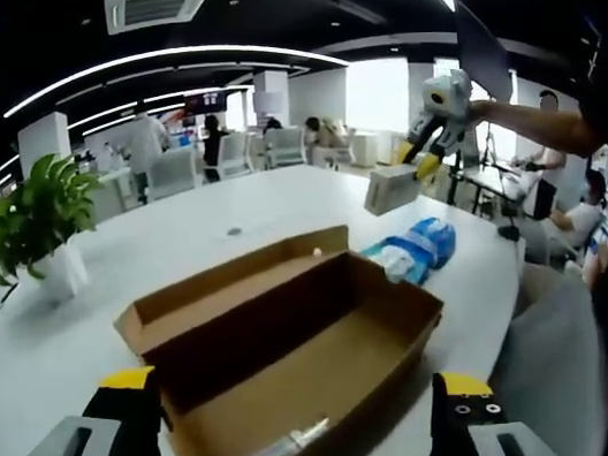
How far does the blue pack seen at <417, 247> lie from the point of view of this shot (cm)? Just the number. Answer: 45.3
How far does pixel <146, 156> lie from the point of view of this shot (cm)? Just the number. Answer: 217.3
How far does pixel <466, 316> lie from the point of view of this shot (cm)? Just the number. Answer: 31.8
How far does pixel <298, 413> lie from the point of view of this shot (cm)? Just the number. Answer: 20.1
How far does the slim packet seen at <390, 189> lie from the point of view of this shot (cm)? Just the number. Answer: 31.9
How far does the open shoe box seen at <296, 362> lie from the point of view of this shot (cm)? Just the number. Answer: 26.6
